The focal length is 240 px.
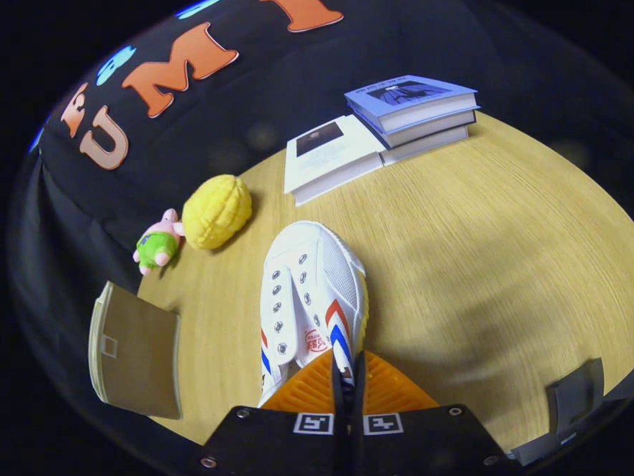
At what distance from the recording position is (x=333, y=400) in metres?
0.08

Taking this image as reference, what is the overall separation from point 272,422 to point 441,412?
0.06 meters

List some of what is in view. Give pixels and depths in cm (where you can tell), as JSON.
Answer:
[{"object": "white canvas shoe", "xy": [308, 289]}, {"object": "wooden table", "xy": [495, 260], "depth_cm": 17.8}, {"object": "white book", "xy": [329, 156], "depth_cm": 38.7}, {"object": "yellow corn-shaped plush", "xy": [216, 210], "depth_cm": 38.9}]

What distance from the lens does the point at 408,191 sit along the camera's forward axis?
0.964ft

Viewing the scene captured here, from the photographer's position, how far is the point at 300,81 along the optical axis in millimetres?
515

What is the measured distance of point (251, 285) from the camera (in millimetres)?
332

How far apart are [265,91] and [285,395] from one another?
73.1cm

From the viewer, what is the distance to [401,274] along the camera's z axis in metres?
0.23

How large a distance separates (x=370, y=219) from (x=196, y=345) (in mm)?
359

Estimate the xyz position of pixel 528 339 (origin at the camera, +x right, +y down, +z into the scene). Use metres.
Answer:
(0.171, 0.093, 0.116)

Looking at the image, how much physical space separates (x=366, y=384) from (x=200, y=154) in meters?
0.83

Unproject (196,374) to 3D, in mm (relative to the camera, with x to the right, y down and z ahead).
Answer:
(-205, 240, 282)

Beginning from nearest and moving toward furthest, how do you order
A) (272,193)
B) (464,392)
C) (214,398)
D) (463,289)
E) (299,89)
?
1. (464,392)
2. (463,289)
3. (214,398)
4. (272,193)
5. (299,89)

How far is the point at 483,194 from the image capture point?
229 millimetres

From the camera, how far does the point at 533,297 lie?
13.5 centimetres

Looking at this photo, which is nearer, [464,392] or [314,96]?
[464,392]

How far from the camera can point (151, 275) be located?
0.65 metres

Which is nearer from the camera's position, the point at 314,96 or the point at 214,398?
the point at 214,398
